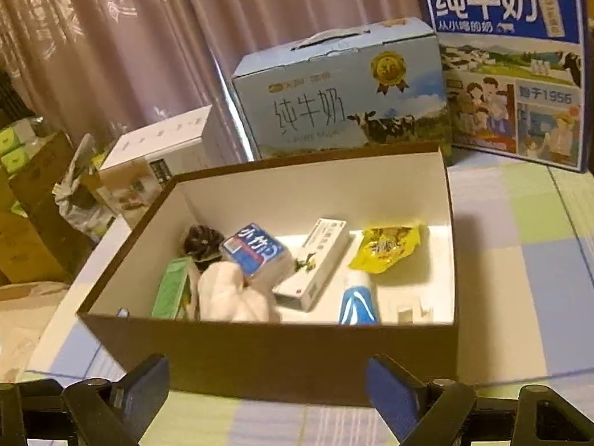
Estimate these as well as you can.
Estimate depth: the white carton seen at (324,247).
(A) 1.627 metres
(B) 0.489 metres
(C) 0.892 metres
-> B
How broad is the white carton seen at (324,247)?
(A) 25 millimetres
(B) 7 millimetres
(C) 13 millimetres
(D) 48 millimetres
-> D
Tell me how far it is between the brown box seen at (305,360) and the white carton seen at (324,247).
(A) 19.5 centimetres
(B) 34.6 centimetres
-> A
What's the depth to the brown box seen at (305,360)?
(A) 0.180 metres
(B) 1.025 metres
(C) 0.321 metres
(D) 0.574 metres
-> C
